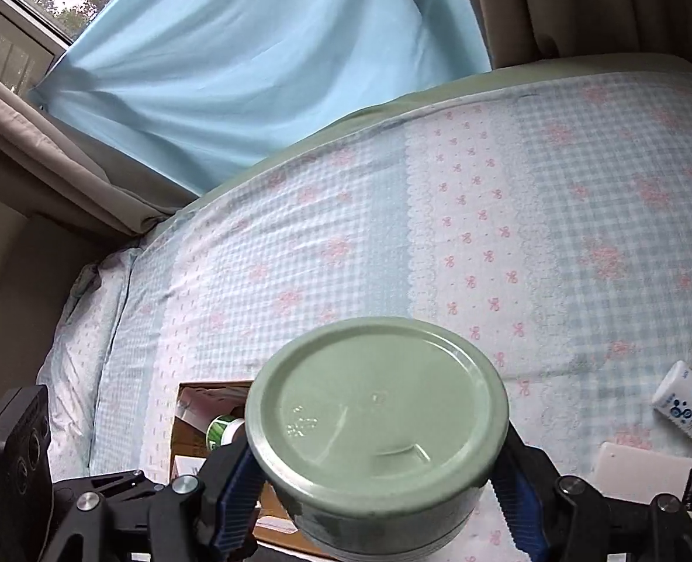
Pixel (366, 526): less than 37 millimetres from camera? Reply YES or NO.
NO

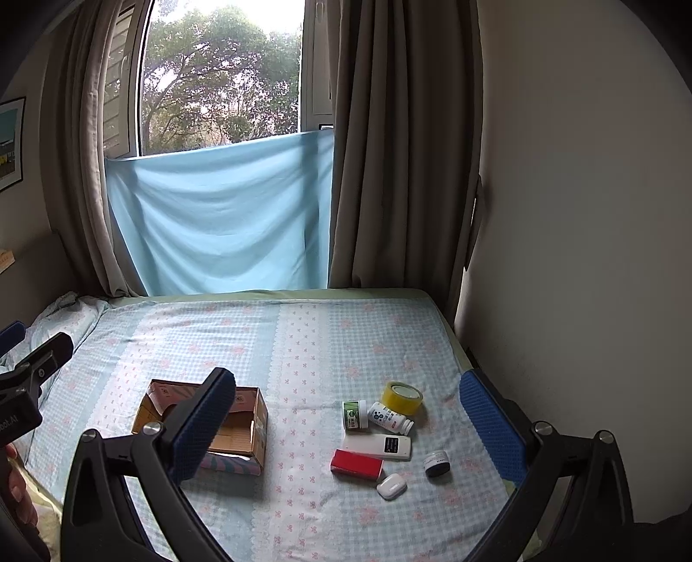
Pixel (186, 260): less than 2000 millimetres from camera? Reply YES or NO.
YES

